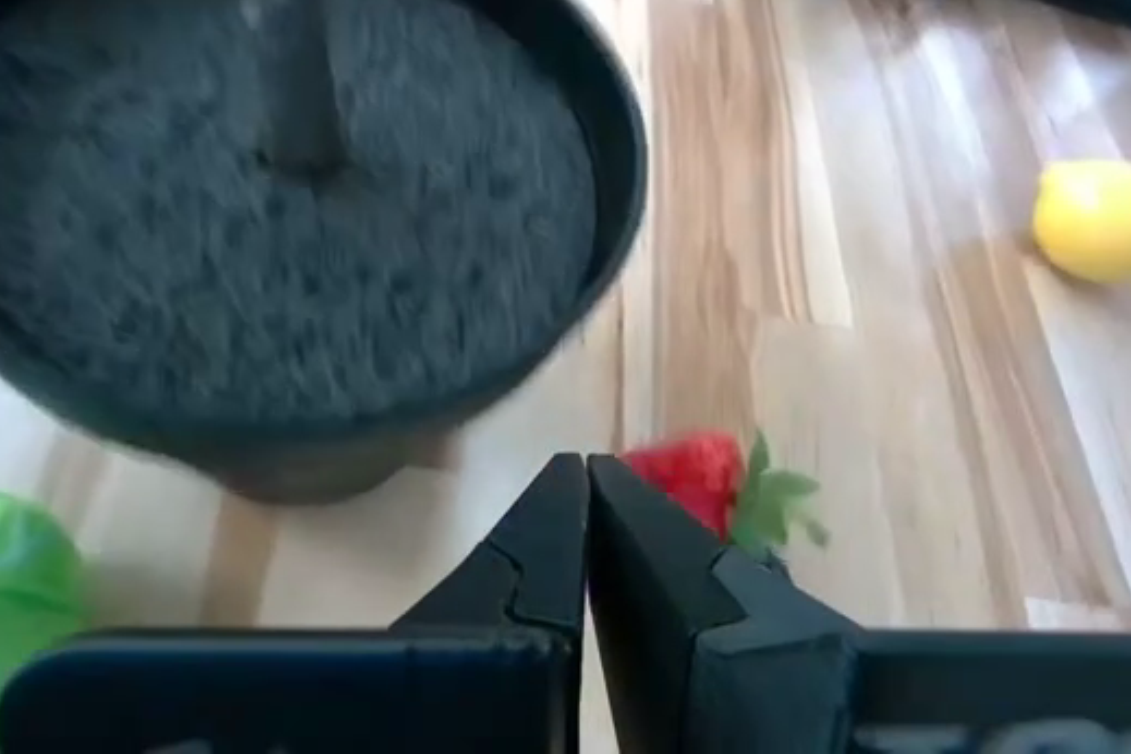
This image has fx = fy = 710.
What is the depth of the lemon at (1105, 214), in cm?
27.9
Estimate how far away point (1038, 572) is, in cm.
22.0
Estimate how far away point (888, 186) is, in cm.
28.9
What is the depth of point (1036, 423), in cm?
24.9
